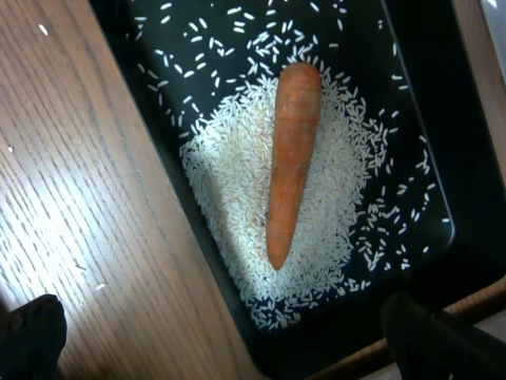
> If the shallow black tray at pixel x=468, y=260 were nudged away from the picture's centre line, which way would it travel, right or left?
Right
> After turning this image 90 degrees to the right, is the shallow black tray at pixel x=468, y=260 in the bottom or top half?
Bottom
